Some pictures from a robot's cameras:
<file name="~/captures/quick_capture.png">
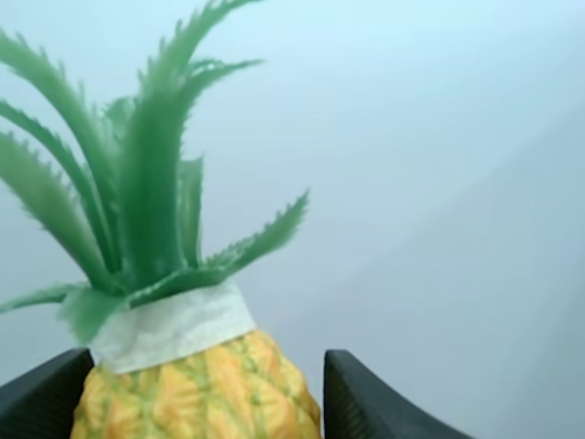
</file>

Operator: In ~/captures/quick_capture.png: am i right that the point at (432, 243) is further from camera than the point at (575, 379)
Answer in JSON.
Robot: {"value": false}
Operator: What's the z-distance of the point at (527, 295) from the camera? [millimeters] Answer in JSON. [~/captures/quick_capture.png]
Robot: {"value_mm": 390}
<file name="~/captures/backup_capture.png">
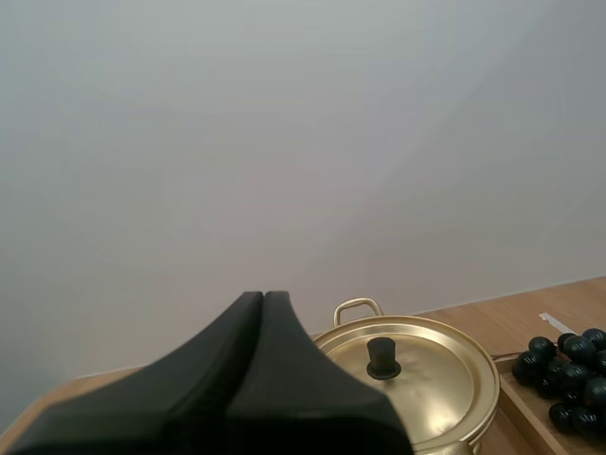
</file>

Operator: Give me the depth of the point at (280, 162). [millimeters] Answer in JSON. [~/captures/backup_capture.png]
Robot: {"value_mm": 460}
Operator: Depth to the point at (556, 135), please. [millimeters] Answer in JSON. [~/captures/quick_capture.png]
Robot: {"value_mm": 363}
